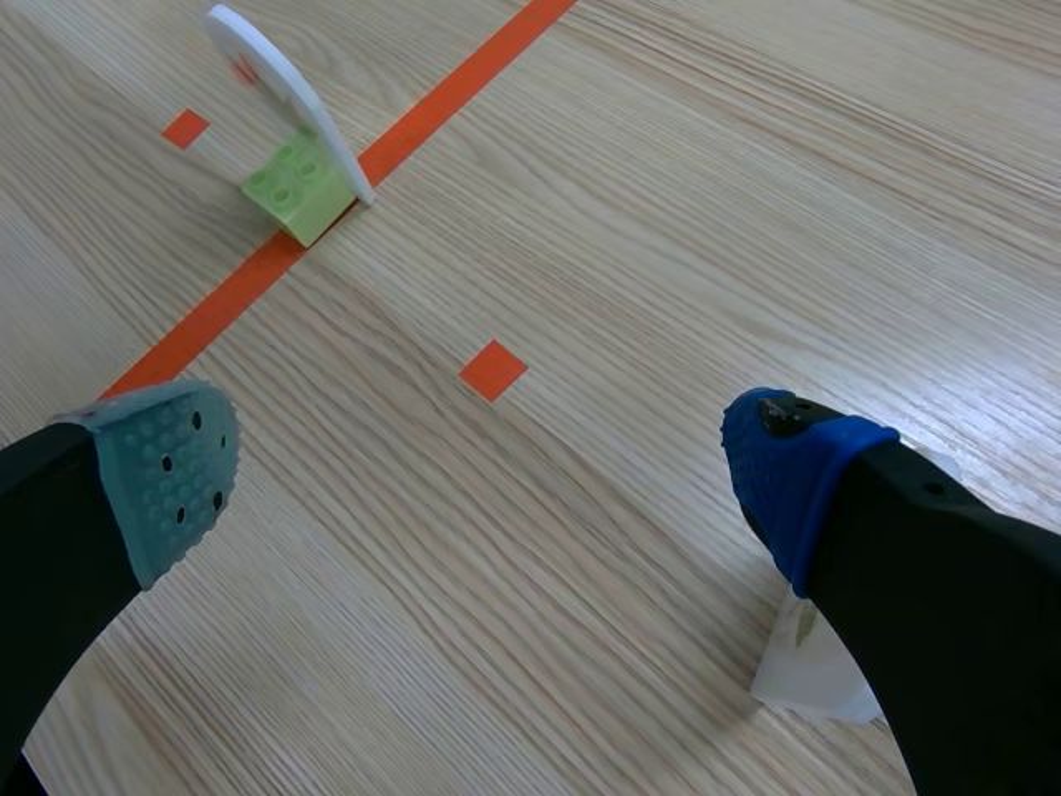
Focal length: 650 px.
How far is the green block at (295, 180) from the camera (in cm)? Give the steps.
Real span ≈ 3.5 cm
Opposite edges: (273, 158), (334, 219)
Span in the image = √((334 − 273)² + (219 − 158)²) = 86 px
Distance = focal length × real span / span in the image = 650 × 3.5 / 86 = 26.5 cm
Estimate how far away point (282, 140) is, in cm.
31.4
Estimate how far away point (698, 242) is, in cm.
26.3
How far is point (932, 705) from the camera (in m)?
0.072
